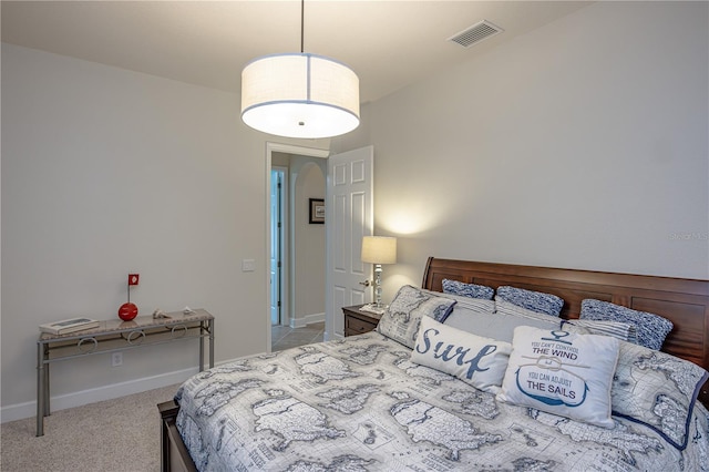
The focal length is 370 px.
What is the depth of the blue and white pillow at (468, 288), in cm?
274.6
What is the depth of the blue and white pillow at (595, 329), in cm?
181.2
